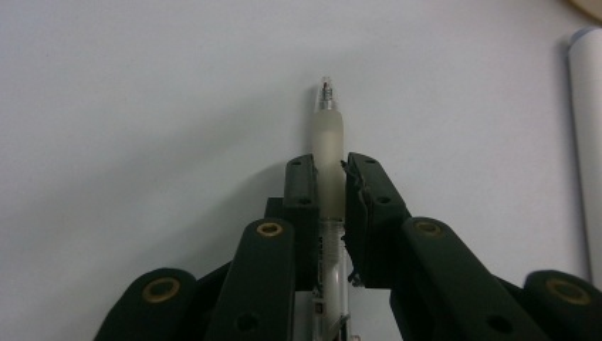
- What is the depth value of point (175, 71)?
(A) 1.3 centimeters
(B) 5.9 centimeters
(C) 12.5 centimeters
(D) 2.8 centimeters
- C
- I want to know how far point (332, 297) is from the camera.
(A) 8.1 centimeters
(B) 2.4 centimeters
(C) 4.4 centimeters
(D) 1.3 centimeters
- A
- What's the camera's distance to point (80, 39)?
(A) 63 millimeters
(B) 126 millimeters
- B
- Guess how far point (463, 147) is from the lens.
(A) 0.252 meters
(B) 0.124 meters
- B
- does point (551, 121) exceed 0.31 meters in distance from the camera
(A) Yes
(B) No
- B
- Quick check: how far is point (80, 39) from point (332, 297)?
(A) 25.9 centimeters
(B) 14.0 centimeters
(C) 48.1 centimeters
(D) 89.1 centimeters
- B
